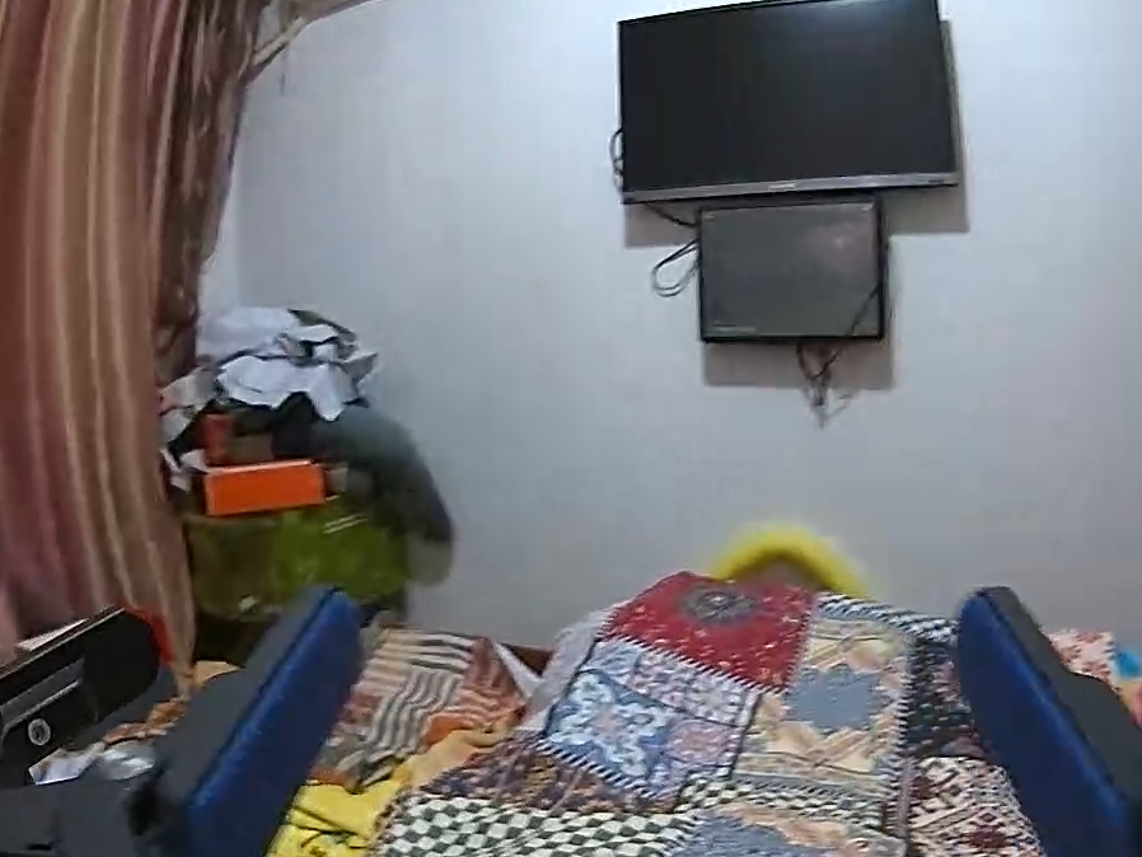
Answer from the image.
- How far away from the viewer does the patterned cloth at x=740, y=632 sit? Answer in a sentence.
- The camera is separated from the patterned cloth at x=740, y=632 by 966 mm.
